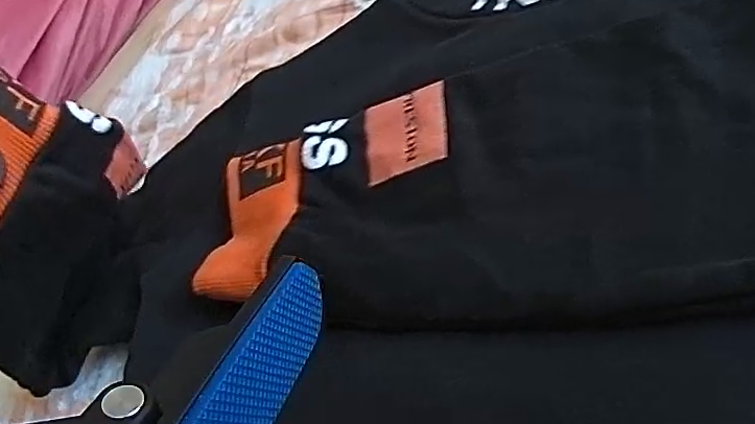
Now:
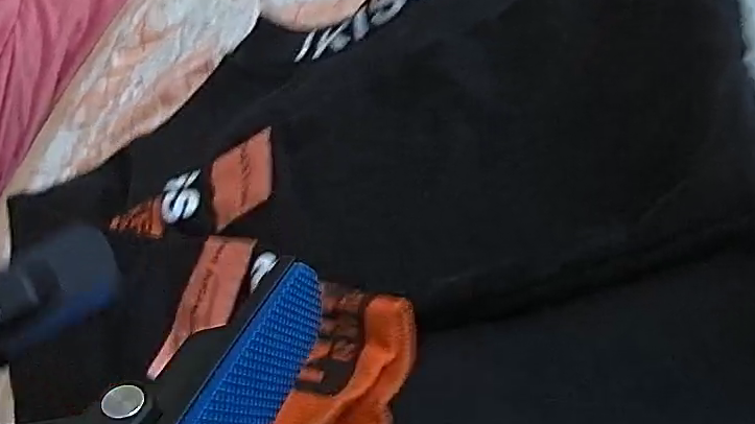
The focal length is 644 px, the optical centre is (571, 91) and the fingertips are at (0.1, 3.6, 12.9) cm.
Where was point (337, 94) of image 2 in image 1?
[531, 54]
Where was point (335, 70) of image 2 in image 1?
[524, 28]
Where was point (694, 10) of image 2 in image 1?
out of view
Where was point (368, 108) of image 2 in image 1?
[572, 73]
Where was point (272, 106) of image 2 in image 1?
[442, 57]
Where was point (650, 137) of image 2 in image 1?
out of view
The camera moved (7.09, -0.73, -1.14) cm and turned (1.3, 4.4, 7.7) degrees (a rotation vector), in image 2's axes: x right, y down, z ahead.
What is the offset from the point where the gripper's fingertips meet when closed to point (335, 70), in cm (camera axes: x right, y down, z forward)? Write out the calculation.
In image 1: (524, 28)
Lens distortion: too large to triangulate
Estimated depth ~ 31.0 cm
Right of the camera ~ -11.9 cm
Down from the camera ~ -1.1 cm
From the fingertips = (right, down, depth) - fingertips = (-11.9, -1.1, 31.0) - (0.1, 3.6, 12.9) = (-12.0, -4.7, 18.1) cm
Between the fingers? no
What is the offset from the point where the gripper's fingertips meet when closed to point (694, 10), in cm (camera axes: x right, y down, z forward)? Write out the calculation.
In image 1: out of view, so can't triangulate
Estimated depth ~ 22.4 cm
Right of the camera = (x - centre x) * depth / focal length = (694 - 571) * 22.4 / 644 = 4.3 cm
Down from the camera = (y - centre y) * depth / focal length = (10 - 91) * 22.4 / 644 = -2.8 cm
From the fingertips = (right, down, depth) - fingertips = (4.3, -2.8, 22.4) - (0.1, 3.6, 12.9) = (4.2, -6.4, 9.5) cm
Between the fingers? no
